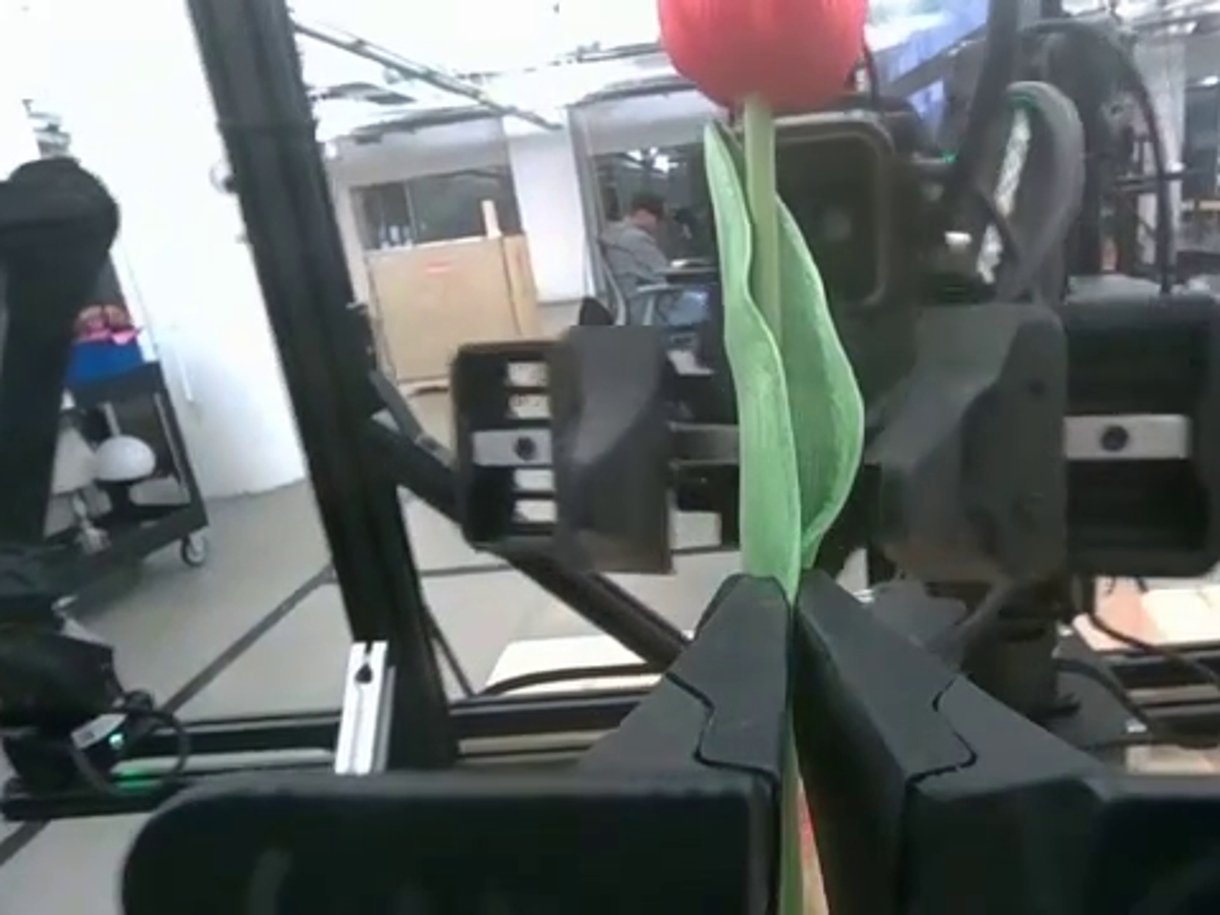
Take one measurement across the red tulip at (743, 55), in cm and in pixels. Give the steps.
Actual span ≈ 2.8 cm
Opposite edges: (669, 55), (860, 55)
Span in the image = 860 − 669 = 191 px
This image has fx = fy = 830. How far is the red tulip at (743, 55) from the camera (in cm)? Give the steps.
Distance from the camera = focal length × actual span ÷ span in the image = 830 × 2.8 ÷ 191 = 12.2 cm
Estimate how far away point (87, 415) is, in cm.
306.3
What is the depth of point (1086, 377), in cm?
18.6
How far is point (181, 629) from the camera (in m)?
2.760
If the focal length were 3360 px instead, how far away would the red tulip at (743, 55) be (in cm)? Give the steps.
Distance from the camera = focal length × actual span ÷ span in the image = 3360 × 2.8 ÷ 191 = 49.3 cm
